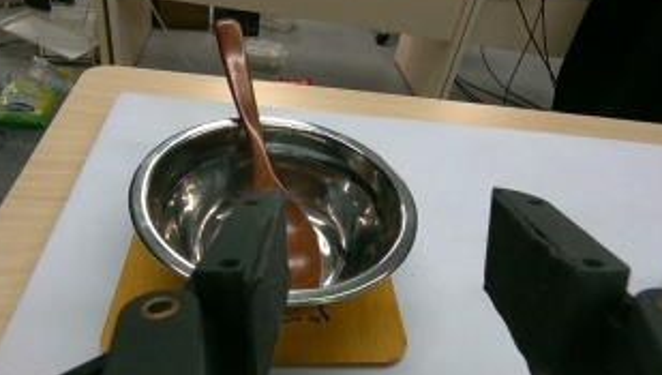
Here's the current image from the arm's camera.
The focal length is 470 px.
Operator: Distance from camera: which is greater, the wooden coaster seen at (358, 324) or point (178, 127)?
Robot: Point (178, 127).
Operator: Distance from camera: which is greater, the steel bowl seen at (198, 191) or point (181, 28)?
Robot: Point (181, 28).
Operator: Distance from camera: which is greater, point (187, 178) or point (129, 95)?
Robot: Point (129, 95).
